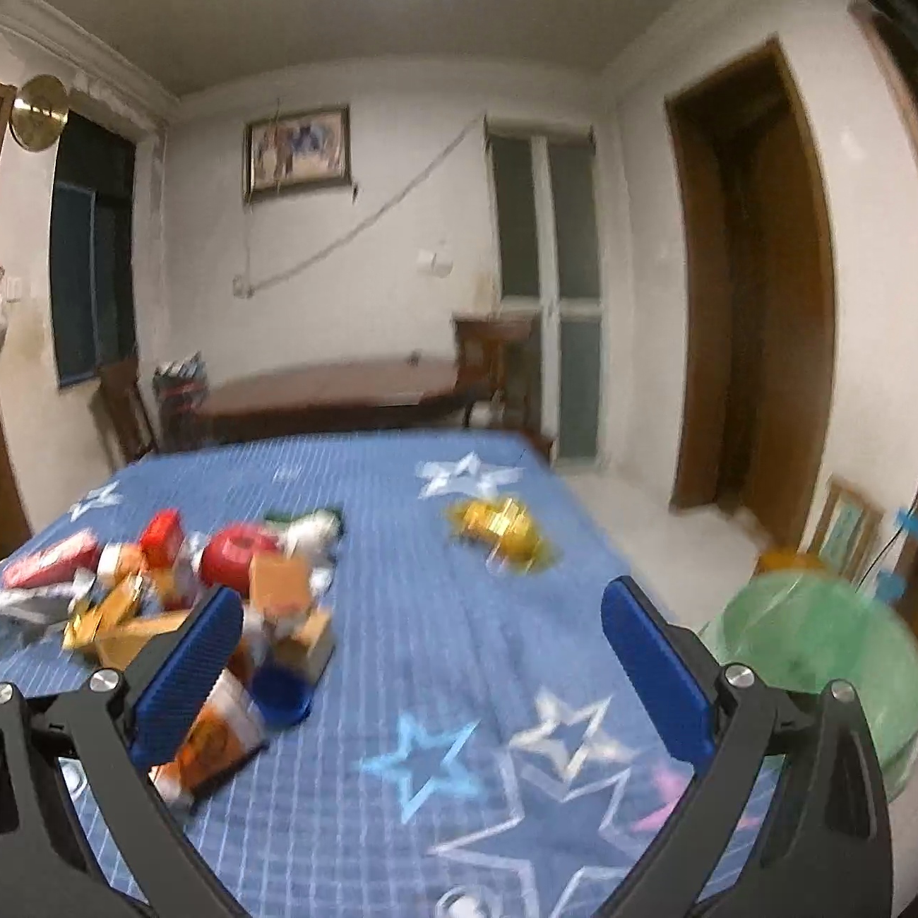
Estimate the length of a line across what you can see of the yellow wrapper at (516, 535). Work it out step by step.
Physical size ≈ 11.1 cm
Endpoints: (461, 500), (554, 560)
Size in the image = √((554 − 461)² + (560 − 500)²) = 111 px
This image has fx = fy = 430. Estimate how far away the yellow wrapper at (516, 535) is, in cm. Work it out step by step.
Depth = focal length × physical size / size in the image = 430 × 11.1 / 111 = 43.0 cm
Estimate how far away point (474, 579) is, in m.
0.38
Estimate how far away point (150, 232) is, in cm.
178.9
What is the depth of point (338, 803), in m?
0.18
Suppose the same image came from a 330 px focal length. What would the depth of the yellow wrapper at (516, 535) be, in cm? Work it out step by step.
Depth = focal length × physical size / size in the image = 330 × 11.1 / 111 = 33.0 cm
